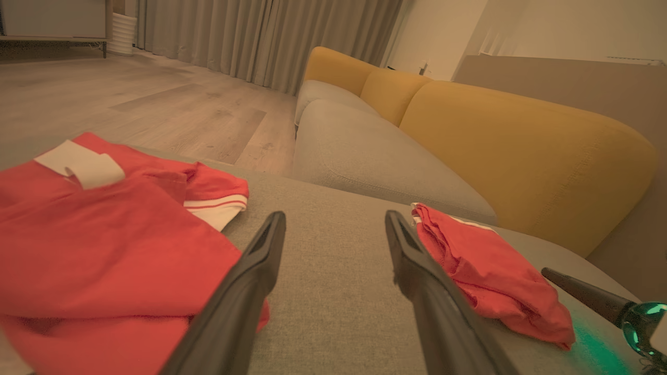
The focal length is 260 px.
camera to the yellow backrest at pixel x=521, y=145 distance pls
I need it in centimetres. 76.3
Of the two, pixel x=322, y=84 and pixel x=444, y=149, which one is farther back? pixel x=322, y=84
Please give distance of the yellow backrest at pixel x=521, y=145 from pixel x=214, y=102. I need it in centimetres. 196.7
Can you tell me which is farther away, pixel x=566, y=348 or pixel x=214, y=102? pixel x=214, y=102
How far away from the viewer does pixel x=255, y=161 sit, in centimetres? 127.6
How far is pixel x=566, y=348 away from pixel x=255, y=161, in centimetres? 125.6
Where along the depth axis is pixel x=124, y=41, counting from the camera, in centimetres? 226.0
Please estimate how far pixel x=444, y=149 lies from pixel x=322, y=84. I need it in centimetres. 155.9
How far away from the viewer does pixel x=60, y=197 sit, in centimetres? 14.1
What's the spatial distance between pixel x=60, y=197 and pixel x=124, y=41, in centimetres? 313.9
